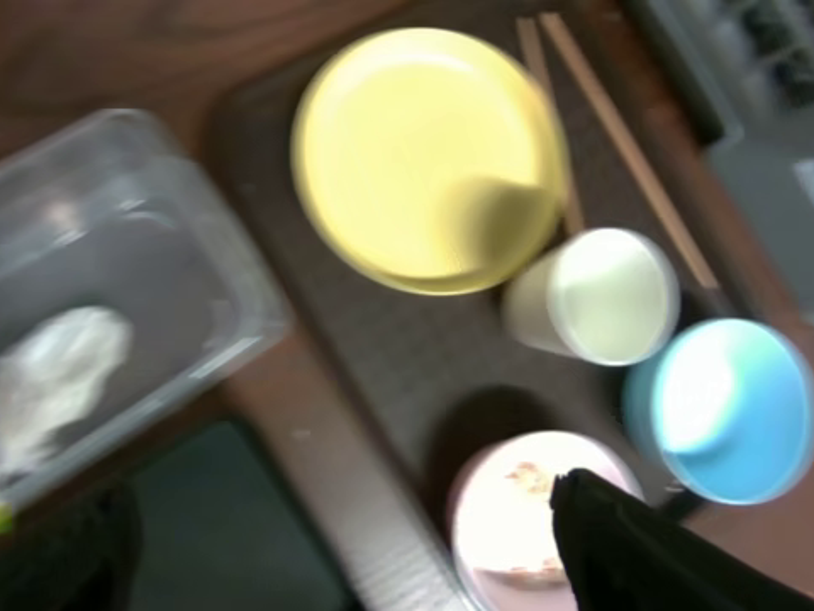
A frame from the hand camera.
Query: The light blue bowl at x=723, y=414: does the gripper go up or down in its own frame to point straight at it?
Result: down
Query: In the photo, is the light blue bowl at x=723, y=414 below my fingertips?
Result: no
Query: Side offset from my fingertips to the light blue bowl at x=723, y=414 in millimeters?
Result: 278 mm right
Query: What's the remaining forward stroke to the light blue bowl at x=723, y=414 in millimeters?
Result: ~252 mm
